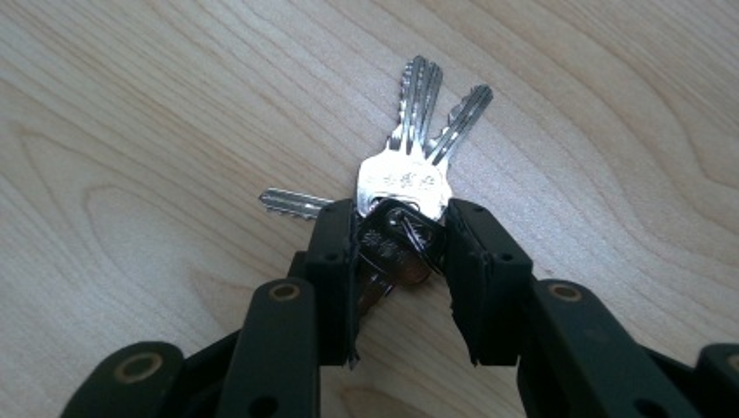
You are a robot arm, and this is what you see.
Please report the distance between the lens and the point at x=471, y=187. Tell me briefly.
The camera sees the point at x=471, y=187 at a depth of 4.6 in.

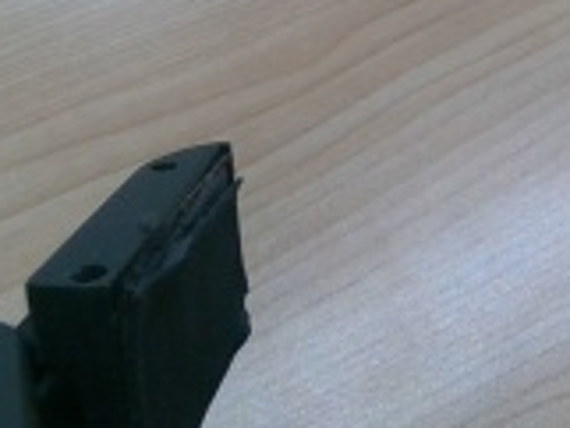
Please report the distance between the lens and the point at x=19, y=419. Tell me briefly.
The camera sees the point at x=19, y=419 at a depth of 2.8 in.

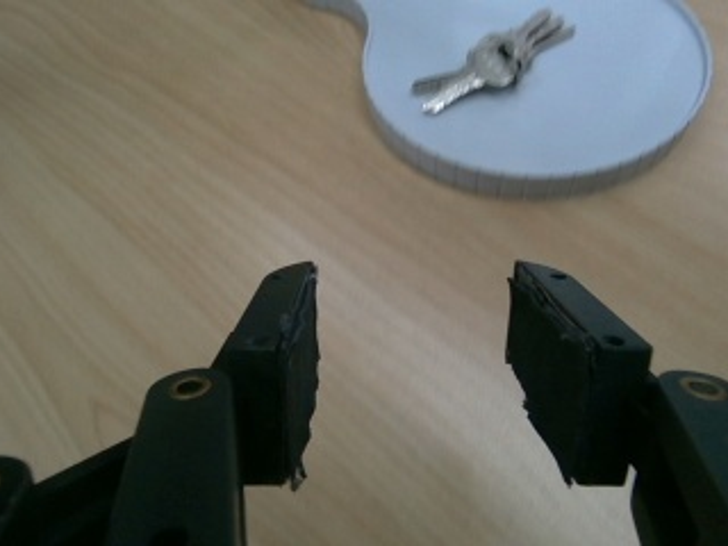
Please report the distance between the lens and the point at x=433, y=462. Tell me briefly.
The camera sees the point at x=433, y=462 at a depth of 6.9 in.

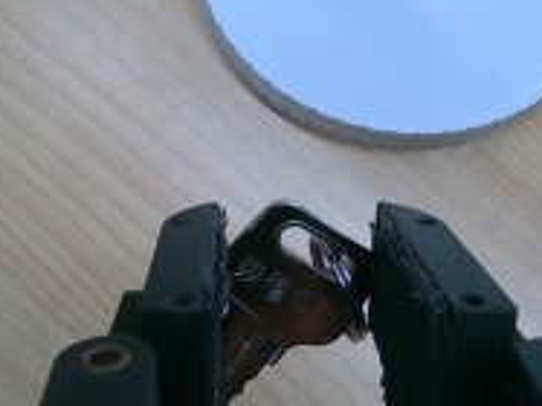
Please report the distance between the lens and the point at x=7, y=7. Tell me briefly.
The camera sees the point at x=7, y=7 at a depth of 10.4 in.

